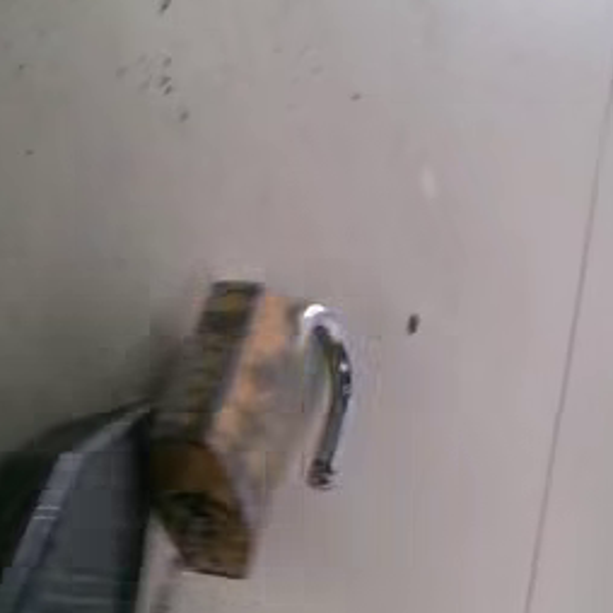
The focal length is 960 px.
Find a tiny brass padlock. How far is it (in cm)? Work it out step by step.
Location: (259, 355)
Edges: (200, 569), (296, 301)
Size in the image = sqrt((296 - 200)**2 + (569 - 301)**2) = 285 px
Actual size ~ 3.0 cm
Distance from the camera = focal length * actual size / size in the image = 960 * 3.0 / 285 = 10.1 cm
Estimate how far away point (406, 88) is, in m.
0.16
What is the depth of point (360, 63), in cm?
14.9
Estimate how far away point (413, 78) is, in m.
0.17
